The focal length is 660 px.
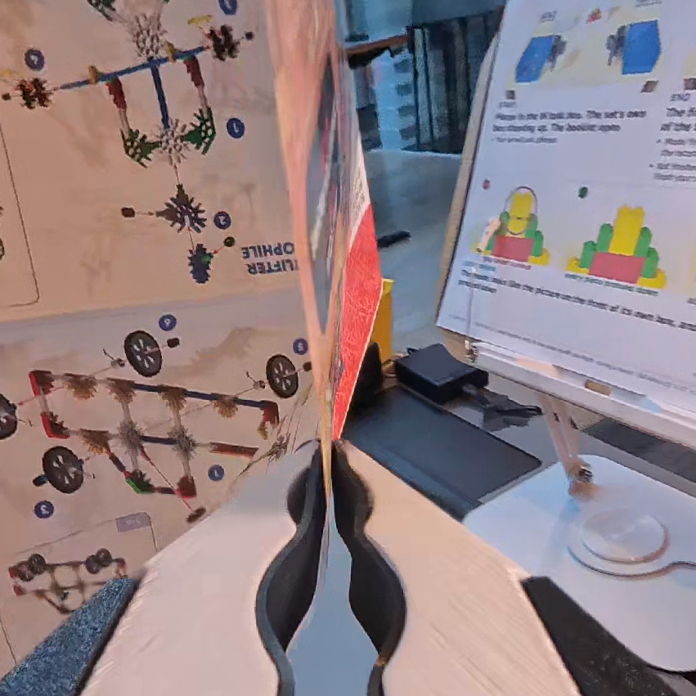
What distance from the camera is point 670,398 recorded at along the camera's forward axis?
377 mm

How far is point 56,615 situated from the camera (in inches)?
5.52

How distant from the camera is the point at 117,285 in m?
0.141

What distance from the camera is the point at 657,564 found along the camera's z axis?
0.465 m

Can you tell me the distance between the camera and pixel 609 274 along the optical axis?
0.421m

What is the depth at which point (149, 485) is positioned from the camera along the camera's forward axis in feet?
0.452
